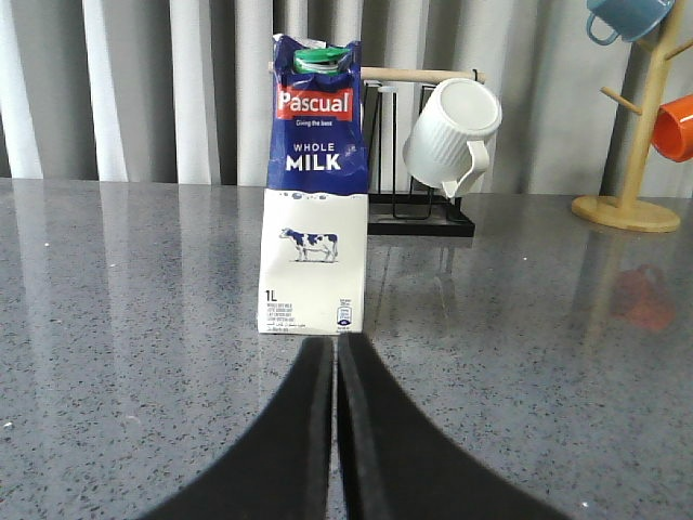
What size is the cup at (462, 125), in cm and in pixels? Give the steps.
Physical size ≈ 11.8 cm
Edges: (429, 185), (484, 87)
Size in the image = √((484 - 429)² + (185 - 87)²) = 112 px
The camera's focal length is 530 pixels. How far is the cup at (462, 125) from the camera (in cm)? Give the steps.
Distance from the camera = focal length × physical size / size in the image = 530 × 11.8 / 112 = 55.8 cm
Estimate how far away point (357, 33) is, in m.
0.75
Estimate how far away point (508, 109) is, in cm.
78.8
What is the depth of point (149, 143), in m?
0.75
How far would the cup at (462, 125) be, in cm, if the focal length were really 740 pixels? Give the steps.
Distance from the camera = focal length × physical size / size in the image = 740 × 11.8 / 112 = 78.0 cm
